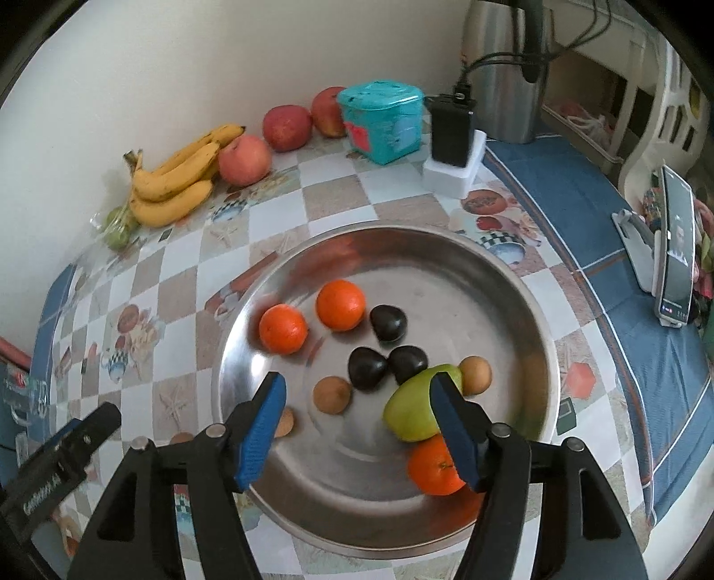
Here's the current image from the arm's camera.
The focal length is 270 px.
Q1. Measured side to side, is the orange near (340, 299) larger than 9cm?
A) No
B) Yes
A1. A

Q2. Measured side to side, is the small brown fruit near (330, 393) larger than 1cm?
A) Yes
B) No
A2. A

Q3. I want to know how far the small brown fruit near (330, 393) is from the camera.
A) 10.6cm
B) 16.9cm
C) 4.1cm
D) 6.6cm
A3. B

